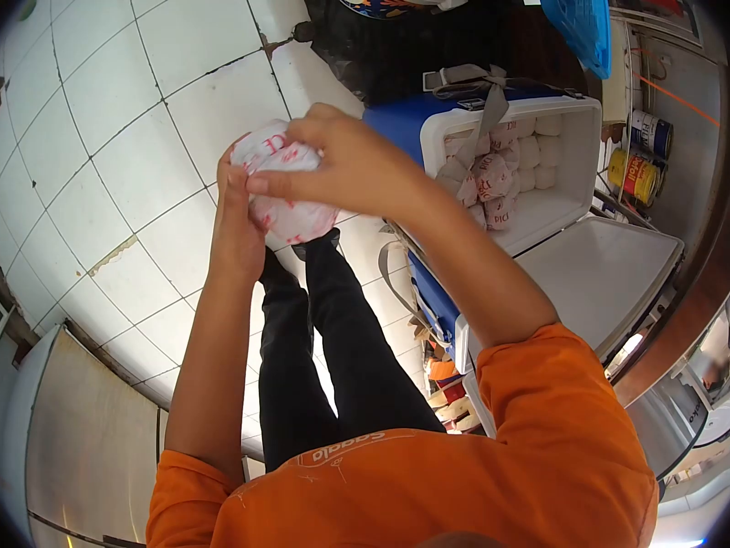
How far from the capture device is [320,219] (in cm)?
21.9

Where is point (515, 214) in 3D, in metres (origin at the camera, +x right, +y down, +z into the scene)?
(0.352, -0.139, 0.577)

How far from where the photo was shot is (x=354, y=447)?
0.221 m

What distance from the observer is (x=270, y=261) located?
2.941 ft

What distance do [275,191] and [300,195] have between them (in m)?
0.017

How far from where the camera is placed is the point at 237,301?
0.729 feet

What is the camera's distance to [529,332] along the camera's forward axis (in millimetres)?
221

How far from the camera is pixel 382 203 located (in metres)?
0.188

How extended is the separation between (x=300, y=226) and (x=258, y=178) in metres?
0.060

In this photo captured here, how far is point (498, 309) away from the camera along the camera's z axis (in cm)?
21.9

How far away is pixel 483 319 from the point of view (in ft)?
0.783

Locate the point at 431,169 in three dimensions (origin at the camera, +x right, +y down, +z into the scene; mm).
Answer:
(95, -149, 373)

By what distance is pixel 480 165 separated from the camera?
46.2 centimetres

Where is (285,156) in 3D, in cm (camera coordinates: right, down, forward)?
(-6.0, -8.8, 19.1)
